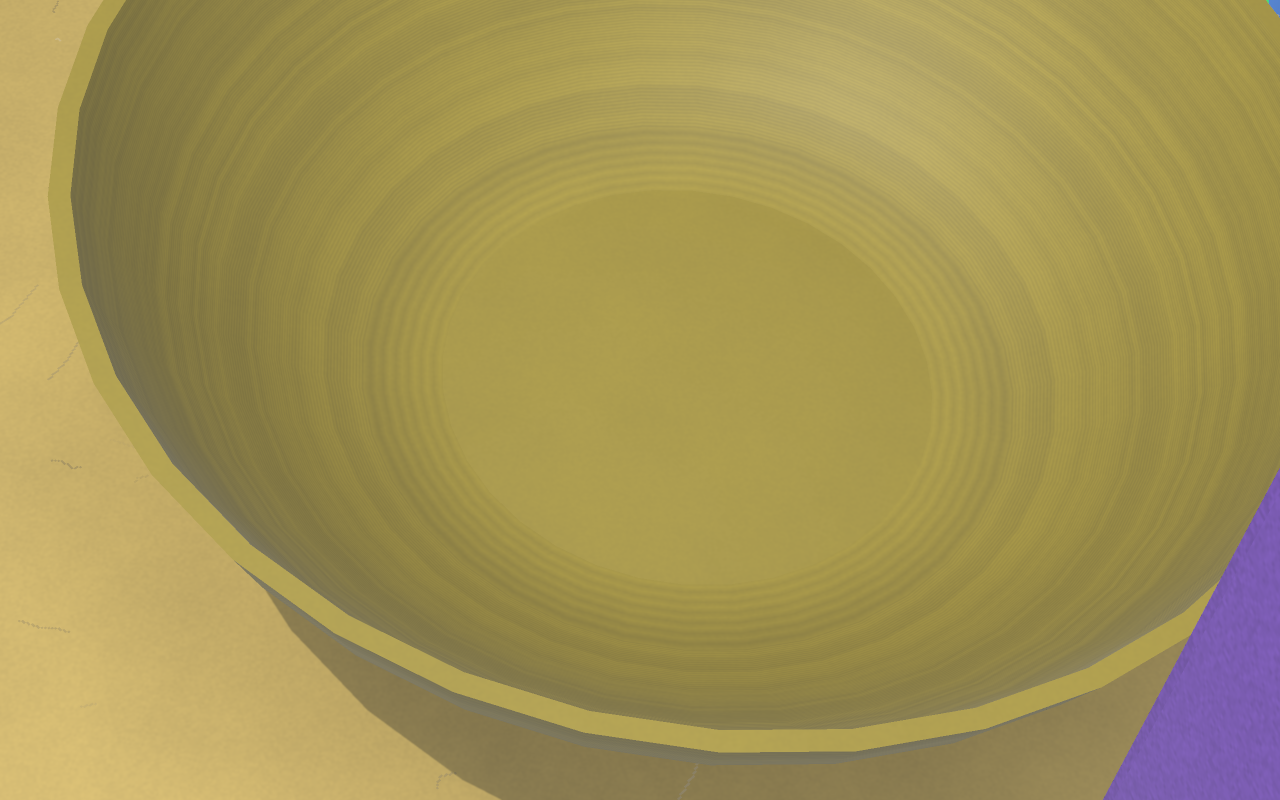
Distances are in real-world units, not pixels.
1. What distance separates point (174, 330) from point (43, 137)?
I'd say 0.077 m.
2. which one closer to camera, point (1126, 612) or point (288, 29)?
Point (1126, 612), it seems.
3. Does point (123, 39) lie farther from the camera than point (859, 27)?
no
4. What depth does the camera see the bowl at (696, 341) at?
0.385 m, roughly.
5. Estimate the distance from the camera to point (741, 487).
It's 0.369 m away.
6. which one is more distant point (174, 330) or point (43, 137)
I think point (43, 137).
